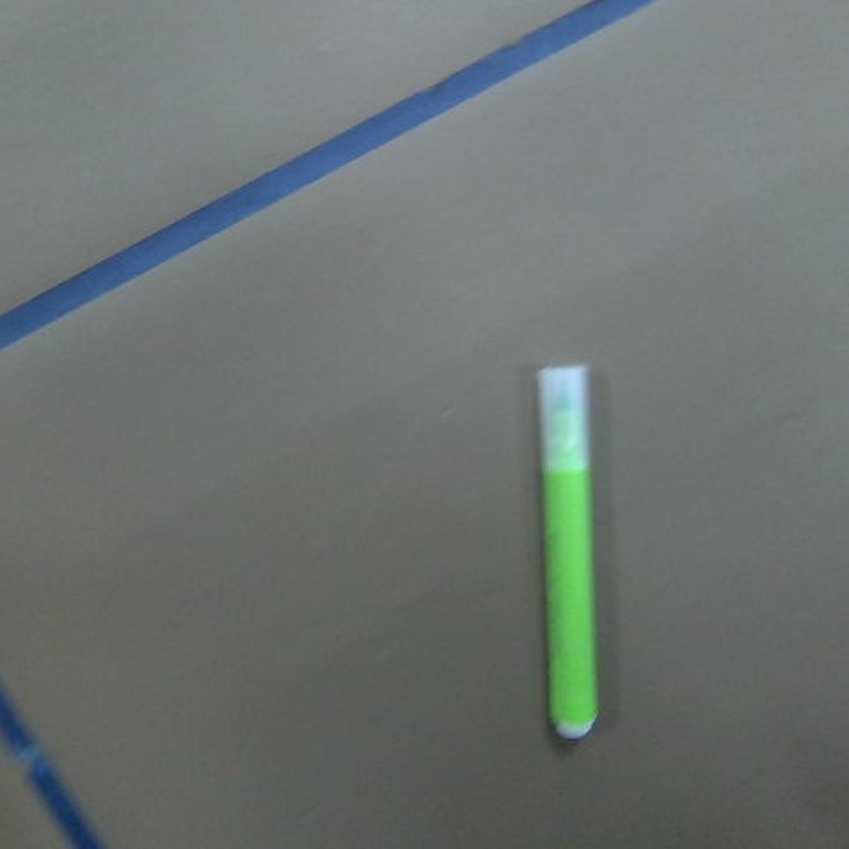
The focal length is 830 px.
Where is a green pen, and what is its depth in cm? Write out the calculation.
Position in the image: (563, 386)
Opposite edges: (562, 366), (574, 737)
Apparent span = √((574 − 562)² + (737 − 366)²) = 371 px
Actual span ≈ 13.3 cm
Depth = focal length × actual span ÷ apparent span = 830 × 13.3 ÷ 371 = 29.8 cm
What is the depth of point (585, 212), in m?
0.279
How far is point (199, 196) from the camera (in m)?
0.268
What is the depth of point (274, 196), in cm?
27.1
